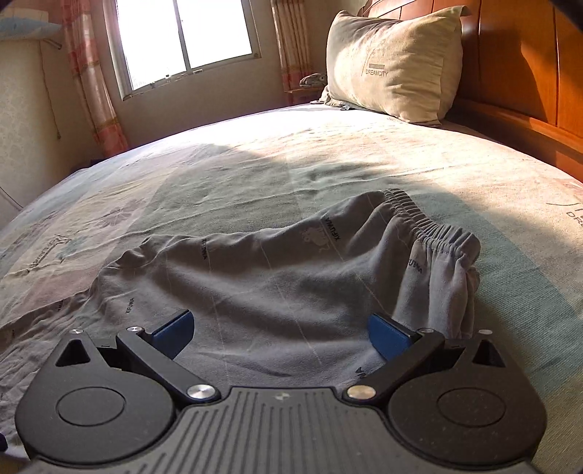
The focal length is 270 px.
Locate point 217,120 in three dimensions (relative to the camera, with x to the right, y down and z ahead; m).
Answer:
(-0.590, -1.201, 2.252)

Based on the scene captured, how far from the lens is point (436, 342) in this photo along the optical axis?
7.5 cm

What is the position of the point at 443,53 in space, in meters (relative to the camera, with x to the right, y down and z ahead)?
(0.379, -0.463, 0.423)

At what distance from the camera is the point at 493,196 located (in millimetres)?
238

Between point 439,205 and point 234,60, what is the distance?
8.240ft

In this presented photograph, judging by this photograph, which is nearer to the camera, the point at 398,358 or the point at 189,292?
the point at 398,358

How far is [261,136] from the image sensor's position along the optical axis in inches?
25.27

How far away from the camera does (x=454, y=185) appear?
275 mm

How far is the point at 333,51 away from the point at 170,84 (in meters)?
1.943

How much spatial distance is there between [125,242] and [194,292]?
0.602ft

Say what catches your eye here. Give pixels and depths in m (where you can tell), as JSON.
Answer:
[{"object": "window", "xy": [182, 40]}, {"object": "trousers", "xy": [273, 277], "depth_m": 0.199}, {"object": "gathered waistband", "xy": [437, 233], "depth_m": 0.156}]

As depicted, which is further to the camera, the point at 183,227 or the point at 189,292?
the point at 183,227

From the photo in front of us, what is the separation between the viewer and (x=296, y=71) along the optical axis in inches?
77.40

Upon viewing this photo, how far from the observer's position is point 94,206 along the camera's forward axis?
0.512 meters

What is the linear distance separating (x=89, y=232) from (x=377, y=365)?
0.475m

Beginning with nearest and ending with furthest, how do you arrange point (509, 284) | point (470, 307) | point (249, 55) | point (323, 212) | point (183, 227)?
1. point (470, 307)
2. point (509, 284)
3. point (323, 212)
4. point (183, 227)
5. point (249, 55)

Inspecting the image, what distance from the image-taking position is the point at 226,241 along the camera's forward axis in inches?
9.14

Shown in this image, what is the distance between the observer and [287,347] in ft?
0.492
